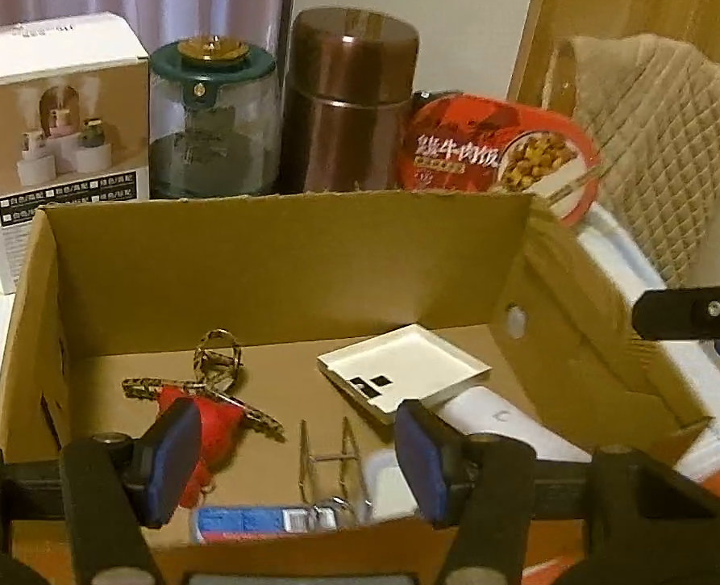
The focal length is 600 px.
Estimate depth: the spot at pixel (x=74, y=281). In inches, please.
13.7 in
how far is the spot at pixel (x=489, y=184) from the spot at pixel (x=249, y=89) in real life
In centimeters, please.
26.1 cm
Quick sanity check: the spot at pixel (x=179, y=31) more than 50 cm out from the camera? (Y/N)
Y
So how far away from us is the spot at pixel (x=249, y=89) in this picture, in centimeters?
43.5 cm
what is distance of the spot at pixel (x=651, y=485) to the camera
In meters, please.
0.085 m
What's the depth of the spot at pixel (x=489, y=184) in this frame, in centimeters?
58.0 cm
